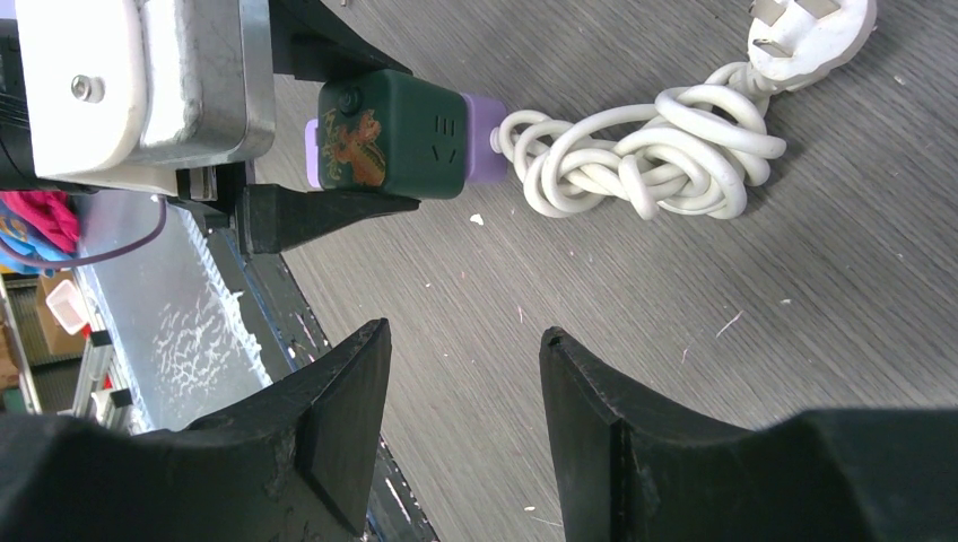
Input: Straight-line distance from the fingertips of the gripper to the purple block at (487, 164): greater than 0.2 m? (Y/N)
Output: N.
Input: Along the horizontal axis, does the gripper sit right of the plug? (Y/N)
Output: N.
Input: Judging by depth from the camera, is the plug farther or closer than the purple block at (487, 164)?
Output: Closer.
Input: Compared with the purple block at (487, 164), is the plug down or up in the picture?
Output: Up.
